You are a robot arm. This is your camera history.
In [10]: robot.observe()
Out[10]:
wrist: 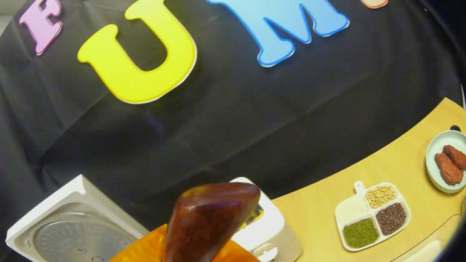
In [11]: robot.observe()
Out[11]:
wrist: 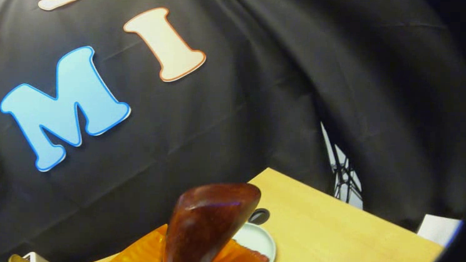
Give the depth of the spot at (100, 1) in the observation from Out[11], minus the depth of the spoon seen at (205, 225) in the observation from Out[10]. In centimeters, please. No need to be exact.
39 cm
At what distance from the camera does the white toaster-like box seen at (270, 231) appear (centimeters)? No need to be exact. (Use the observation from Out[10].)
roughly 27 cm
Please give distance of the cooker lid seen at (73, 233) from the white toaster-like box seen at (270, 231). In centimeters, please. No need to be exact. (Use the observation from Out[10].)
roughly 29 cm
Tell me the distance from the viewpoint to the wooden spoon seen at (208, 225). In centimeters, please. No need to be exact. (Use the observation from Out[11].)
roughly 6 cm
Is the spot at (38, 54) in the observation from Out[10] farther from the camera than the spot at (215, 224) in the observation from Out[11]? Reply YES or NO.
YES
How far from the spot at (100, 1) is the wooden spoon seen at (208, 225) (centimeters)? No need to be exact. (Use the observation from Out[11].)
roughly 80 cm
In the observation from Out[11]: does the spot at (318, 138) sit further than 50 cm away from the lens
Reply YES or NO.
YES
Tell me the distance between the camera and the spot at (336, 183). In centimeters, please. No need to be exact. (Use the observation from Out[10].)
roughly 47 cm
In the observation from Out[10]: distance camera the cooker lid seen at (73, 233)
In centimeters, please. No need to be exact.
roughly 17 cm
